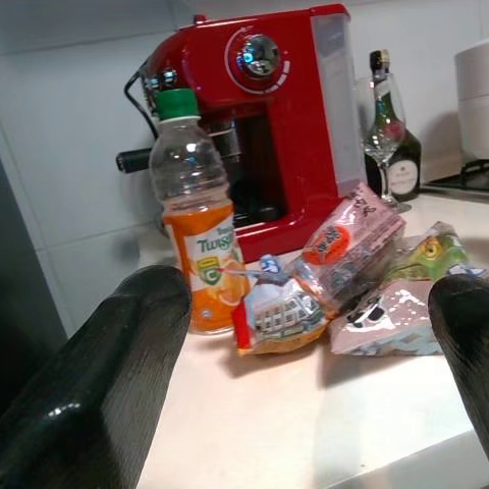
Compare the red coffee machine near [279, 113] with the orange juice bottle near [197, 255]: which one is closer to the camera? Answer: The orange juice bottle, by the look of it.
In the real world, how long is the snack packet near [314, 271]? Answer: Roughly 2.8 inches at its longest.
How far should the jaws open to grab the snack packet near [314, 271]? Answer: Maybe 1.9 inches.
